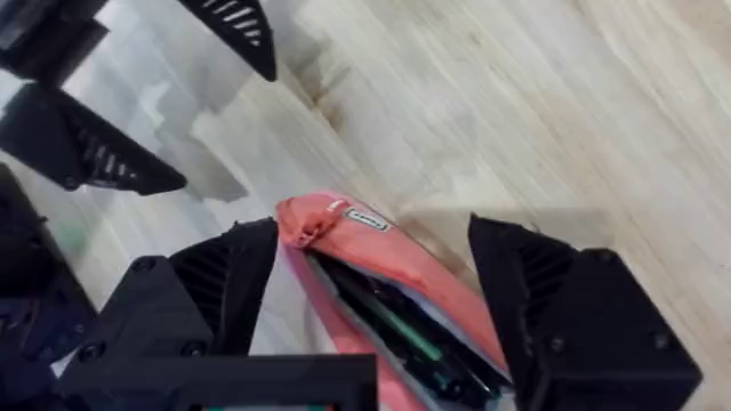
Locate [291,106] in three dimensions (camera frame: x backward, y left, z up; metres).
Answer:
(-0.383, 0.072, 0.085)

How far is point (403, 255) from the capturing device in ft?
0.970

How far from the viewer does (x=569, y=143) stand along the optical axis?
34.8 cm

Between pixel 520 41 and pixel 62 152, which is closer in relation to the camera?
pixel 62 152

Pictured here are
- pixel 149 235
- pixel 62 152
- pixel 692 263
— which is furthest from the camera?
pixel 149 235

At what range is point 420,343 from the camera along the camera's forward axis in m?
0.327

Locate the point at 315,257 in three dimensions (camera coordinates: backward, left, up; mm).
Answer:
(-288, 38, -40)

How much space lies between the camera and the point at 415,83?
36.8 centimetres

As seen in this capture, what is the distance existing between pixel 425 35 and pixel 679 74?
209 millimetres

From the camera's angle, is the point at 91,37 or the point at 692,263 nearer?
the point at 91,37

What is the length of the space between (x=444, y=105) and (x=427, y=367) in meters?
0.217

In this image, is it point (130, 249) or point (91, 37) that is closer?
point (91, 37)

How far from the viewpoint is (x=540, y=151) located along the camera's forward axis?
1.152ft

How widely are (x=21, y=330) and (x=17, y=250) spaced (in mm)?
82

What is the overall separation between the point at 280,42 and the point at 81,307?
1.036 ft

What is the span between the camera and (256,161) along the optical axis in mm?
386

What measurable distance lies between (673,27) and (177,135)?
442 mm

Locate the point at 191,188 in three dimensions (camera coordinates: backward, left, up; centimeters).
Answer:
(-39.4, 16.9, 1.0)

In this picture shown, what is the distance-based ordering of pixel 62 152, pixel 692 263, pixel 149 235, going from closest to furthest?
pixel 62 152 → pixel 692 263 → pixel 149 235

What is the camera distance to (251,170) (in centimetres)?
38.6

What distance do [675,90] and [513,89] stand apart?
0.127 meters

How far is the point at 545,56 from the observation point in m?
0.354

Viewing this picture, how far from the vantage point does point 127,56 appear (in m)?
0.407
